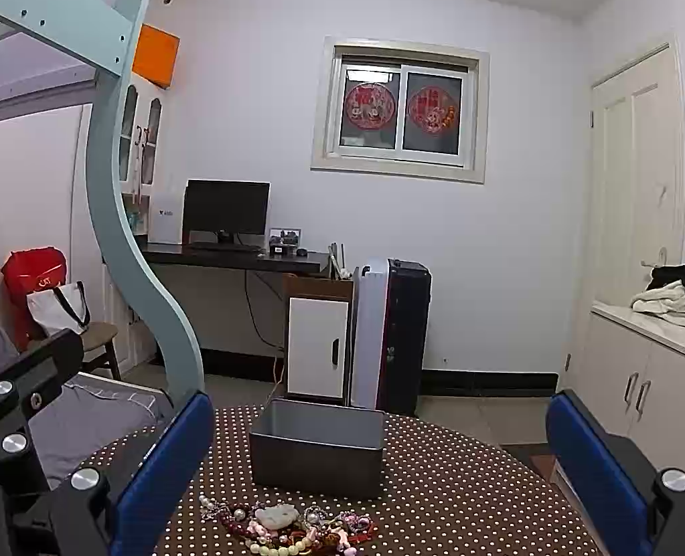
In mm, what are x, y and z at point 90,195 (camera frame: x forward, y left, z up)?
(912, 651, 208)

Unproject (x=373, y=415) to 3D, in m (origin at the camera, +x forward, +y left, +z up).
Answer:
(0.472, -0.035, -0.163)

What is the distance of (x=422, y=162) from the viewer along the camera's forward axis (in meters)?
2.351

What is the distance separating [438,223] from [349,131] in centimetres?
76.2

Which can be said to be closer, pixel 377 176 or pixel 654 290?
pixel 654 290

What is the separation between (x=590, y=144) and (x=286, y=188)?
1863 mm

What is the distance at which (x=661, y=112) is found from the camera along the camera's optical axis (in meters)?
1.352

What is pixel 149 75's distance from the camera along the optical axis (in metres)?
2.023

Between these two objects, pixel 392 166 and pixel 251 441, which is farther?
pixel 392 166

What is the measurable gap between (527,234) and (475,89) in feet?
3.056

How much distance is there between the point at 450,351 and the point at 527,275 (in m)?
0.654

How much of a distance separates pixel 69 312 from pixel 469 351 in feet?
7.085

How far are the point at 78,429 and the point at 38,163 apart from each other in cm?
148.5

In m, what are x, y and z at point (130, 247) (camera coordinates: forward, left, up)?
(0.924, 0.522, 0.074)

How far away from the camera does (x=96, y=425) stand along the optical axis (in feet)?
2.508

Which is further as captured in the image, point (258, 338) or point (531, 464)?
point (258, 338)

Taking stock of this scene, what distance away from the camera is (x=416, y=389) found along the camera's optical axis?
1916 mm

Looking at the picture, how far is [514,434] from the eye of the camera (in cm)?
183.6

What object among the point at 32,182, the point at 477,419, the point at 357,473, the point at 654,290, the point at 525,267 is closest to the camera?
the point at 357,473

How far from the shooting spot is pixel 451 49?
2.154 meters

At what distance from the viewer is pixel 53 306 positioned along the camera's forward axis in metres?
1.469

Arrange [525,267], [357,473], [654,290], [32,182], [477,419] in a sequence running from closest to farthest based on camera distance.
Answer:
[357,473], [654,290], [32,182], [477,419], [525,267]

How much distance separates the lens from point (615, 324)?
44.38 inches
